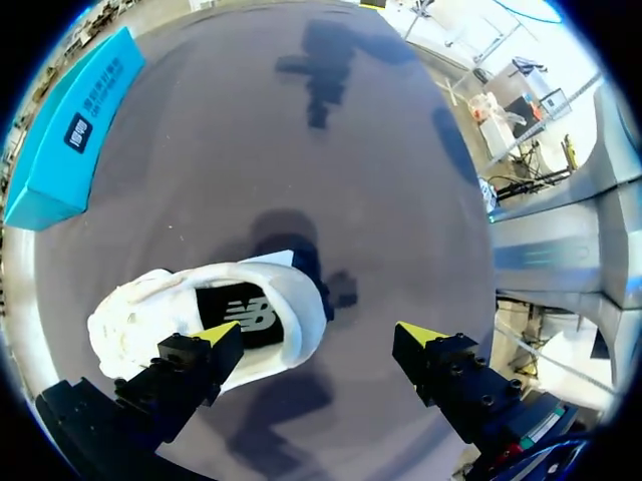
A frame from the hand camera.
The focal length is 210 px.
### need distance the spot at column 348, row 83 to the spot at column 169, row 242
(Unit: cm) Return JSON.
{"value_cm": 33.1}

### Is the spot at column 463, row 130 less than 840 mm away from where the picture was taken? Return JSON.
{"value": false}

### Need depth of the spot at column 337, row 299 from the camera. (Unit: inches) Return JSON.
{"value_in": 8.7}

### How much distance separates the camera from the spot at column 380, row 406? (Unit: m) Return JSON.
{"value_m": 0.214}

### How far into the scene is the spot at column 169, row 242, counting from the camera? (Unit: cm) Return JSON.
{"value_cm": 19.6}

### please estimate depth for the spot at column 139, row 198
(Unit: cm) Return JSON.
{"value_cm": 19.3}

